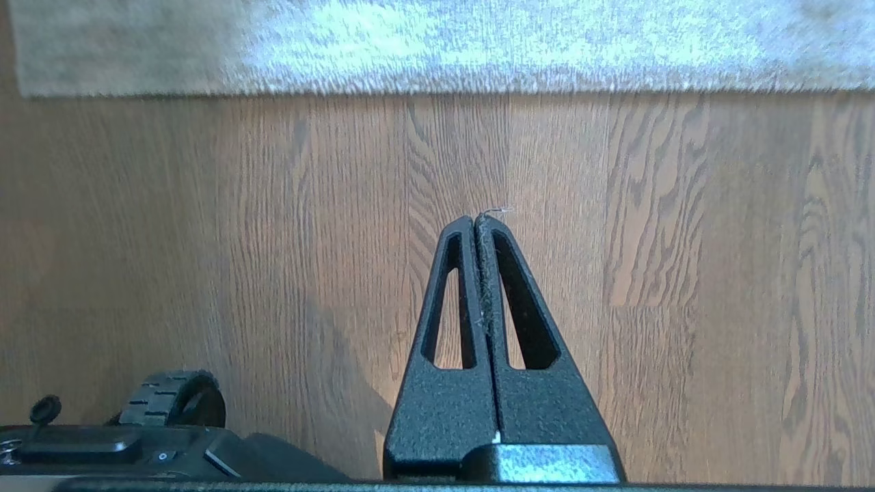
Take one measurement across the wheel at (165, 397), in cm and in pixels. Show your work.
Real size ≈ 10.3 cm
Edges: (132, 396), (223, 399)
Size in pixels = √((223 - 132)² + (399 - 396)²) = 91 px
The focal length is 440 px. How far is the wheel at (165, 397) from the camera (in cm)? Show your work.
Distance from the camera = focal length × real size / size in pixels = 440 × 10.3 / 91 = 49.8 cm
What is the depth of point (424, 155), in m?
0.548
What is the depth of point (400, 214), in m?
0.558
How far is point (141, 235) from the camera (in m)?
0.569
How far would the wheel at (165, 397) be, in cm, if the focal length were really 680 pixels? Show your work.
Distance from the camera = focal length × real size / size in pixels = 680 × 10.3 / 91 = 77.0 cm
